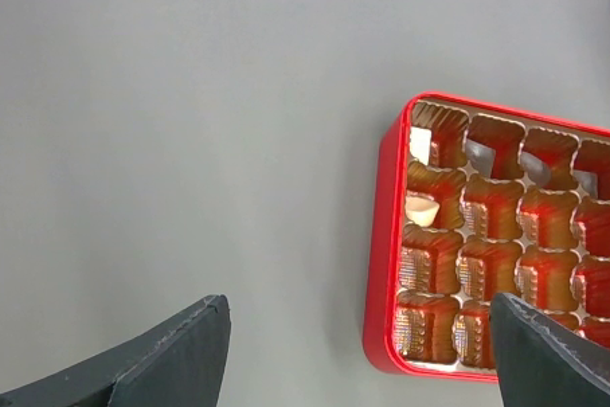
Work out how far the red tray seen at column 546, row 229 is from the camera's viewpoint. (Unit: metres) 0.40
Which way is the red tray seen at column 546, row 229 from the gripper, left or right? right
